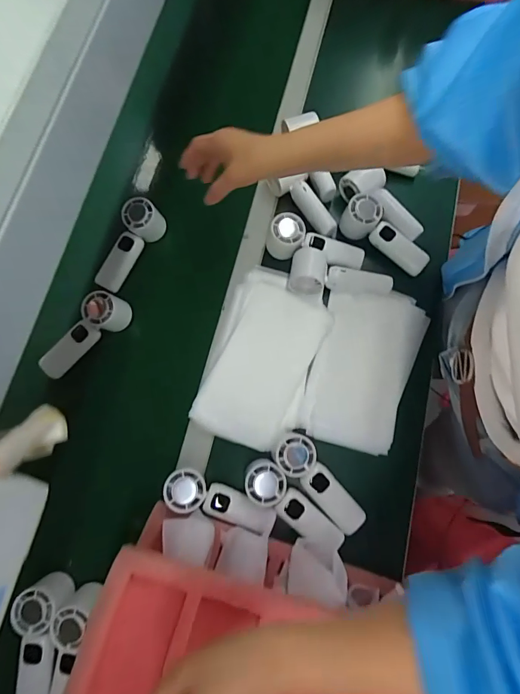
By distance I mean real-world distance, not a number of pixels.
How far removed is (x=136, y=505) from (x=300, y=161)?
1.647 ft

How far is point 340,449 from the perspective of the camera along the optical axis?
55.3cm

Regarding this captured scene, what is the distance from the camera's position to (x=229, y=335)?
22.87 inches

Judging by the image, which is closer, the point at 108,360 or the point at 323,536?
the point at 323,536

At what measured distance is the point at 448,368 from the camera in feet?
1.492

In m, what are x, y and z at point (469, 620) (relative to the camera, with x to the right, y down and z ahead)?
(0.146, 0.191, 0.264)

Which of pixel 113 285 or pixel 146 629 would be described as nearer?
pixel 146 629

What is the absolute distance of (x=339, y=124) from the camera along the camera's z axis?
0.400 meters

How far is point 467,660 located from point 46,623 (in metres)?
0.483

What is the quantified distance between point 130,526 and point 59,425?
431mm

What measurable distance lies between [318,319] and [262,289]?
100 millimetres

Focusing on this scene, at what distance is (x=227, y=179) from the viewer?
446 mm

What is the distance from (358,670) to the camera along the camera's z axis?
10.81 inches

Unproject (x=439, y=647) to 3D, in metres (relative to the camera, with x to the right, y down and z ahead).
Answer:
(0.124, 0.207, 0.261)

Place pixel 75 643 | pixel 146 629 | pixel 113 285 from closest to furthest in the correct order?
pixel 146 629
pixel 75 643
pixel 113 285

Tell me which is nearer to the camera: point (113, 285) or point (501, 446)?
point (501, 446)

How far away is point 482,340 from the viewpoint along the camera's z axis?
395mm

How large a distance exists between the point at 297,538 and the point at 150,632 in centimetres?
19.4

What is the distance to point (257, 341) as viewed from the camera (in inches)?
22.92

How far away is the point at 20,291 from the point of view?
0.186 meters

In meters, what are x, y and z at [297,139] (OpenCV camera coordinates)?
(0.041, -0.226, 0.413)

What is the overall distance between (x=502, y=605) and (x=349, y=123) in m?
0.439

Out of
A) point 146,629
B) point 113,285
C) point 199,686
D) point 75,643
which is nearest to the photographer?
point 199,686
